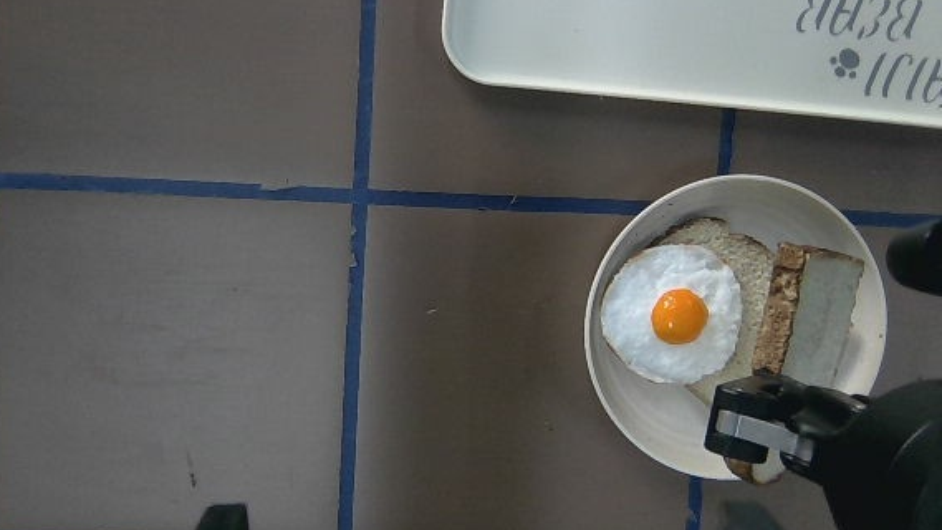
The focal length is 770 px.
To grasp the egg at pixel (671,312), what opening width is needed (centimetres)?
Around 9.0 centimetres

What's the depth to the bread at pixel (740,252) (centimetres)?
Around 49.9 centimetres

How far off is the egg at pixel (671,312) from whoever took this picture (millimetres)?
Around 484 millimetres

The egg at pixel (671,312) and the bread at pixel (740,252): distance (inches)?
Around 2.5 inches

